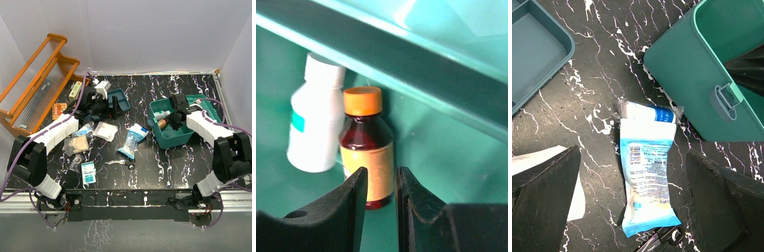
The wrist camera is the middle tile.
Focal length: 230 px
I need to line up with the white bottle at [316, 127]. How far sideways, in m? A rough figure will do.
0.05 metres to the left
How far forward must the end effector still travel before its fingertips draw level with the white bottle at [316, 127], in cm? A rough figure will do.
around 5 centimetres
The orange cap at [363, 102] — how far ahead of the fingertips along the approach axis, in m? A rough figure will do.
around 0.05 metres
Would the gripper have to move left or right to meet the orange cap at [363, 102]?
left
